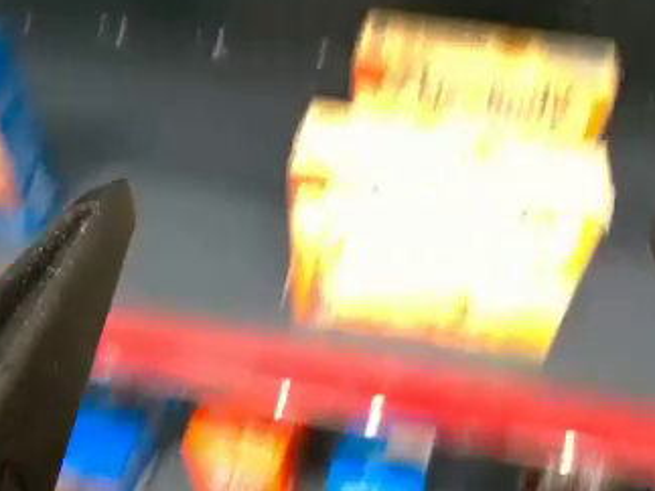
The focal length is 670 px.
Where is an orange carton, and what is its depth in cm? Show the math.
Location: (463, 69)
Edges: (355, 56), (616, 93)
Size in the image = √((616 - 355)² + (93 - 56)²) = 264 px
Real size ≈ 17.4 cm
Distance from the camera = focal length · real size / size in the image = 670 · 17.4 / 264 = 44.2 cm
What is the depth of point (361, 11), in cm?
58.2
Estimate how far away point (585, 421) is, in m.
0.42
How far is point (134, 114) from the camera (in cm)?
61.3
